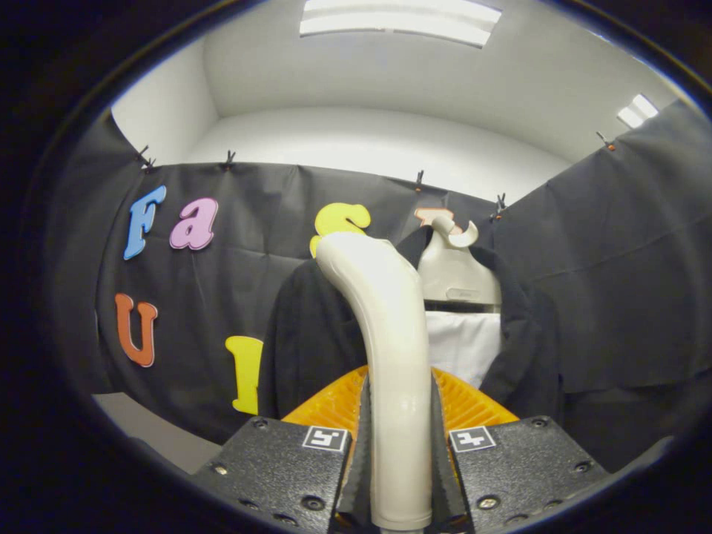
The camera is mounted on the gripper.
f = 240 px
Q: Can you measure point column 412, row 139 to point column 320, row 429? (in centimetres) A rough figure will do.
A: Roughly 132 cm.
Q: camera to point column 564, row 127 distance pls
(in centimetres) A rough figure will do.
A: Roughly 83 cm.
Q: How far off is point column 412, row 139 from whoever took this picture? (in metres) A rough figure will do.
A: Roughly 1.05 m.
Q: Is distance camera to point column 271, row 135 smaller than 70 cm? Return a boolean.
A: False
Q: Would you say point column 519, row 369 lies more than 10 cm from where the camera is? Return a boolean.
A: True
